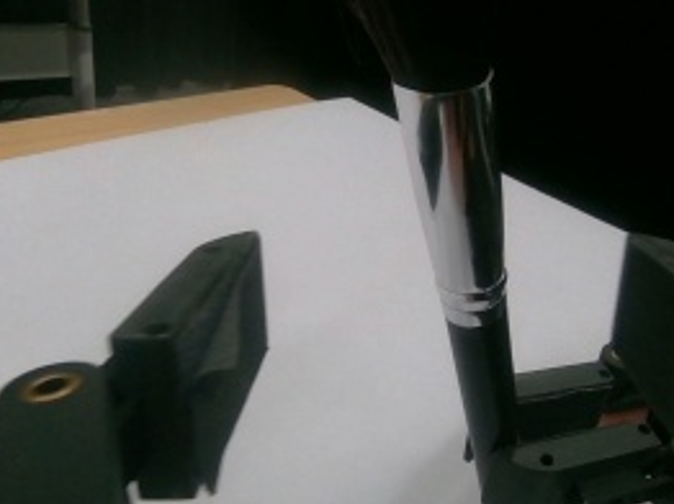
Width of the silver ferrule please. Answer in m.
About 0.012 m.
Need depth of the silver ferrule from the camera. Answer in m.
About 0.072 m.
